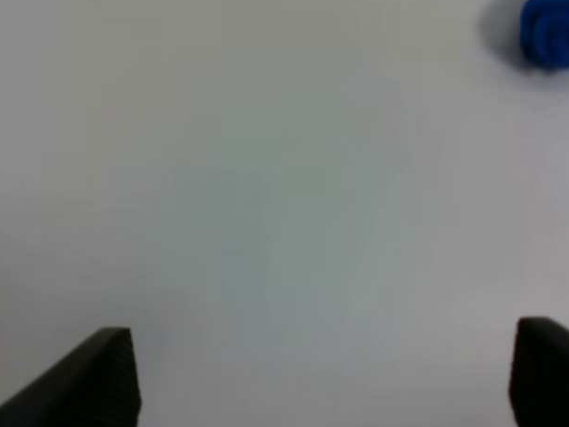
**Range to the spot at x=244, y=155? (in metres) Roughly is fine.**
0.40 metres

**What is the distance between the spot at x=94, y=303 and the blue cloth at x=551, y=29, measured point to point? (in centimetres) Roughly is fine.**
36 centimetres

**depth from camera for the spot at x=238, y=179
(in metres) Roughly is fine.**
0.39 metres

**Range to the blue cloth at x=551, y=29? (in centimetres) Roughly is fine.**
40 centimetres

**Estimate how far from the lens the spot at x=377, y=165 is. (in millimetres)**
397 millimetres

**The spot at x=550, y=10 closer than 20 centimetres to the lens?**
no

